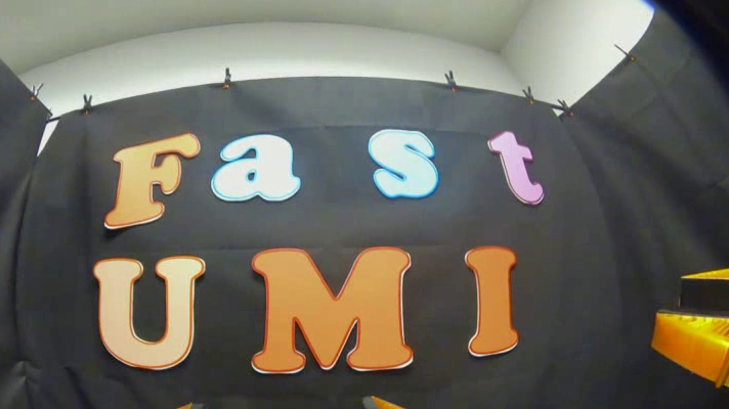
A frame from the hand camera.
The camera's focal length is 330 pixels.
I want the one farther from the camera, the point at (77, 385) or the point at (332, 58).
(A) the point at (77, 385) (B) the point at (332, 58)
-> B
i need the depth for the point at (416, 252)
(A) 718 millimetres (B) 1211 millimetres
-> A
What's the depth of the point at (285, 280) in this frame?
(A) 643 millimetres (B) 297 millimetres
-> A
